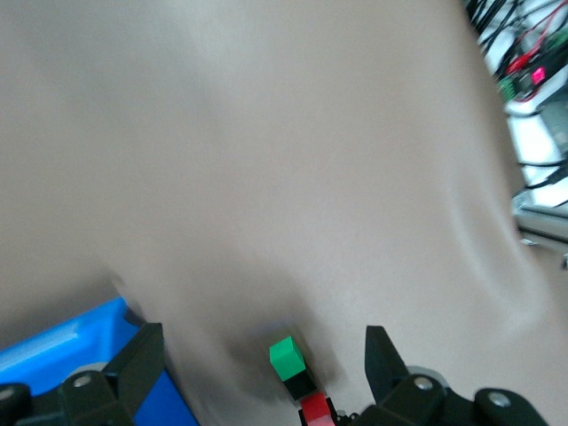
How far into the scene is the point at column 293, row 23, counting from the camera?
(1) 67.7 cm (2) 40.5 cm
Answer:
(2) 40.5 cm
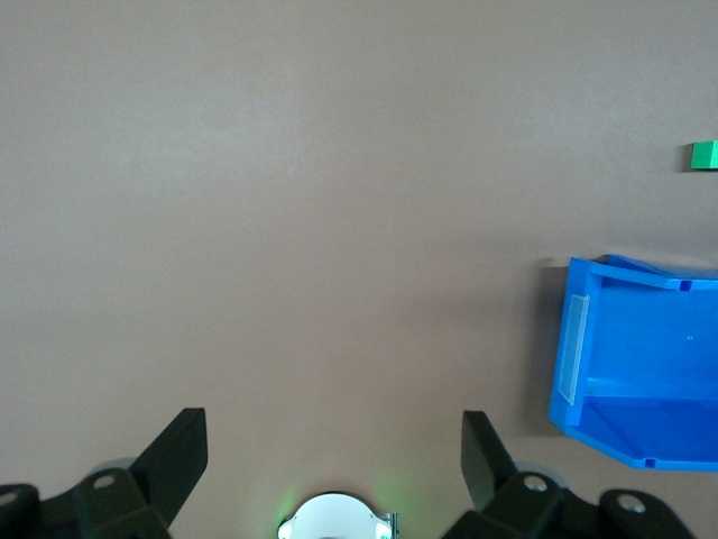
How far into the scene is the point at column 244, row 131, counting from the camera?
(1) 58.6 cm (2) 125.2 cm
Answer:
(1) 58.6 cm
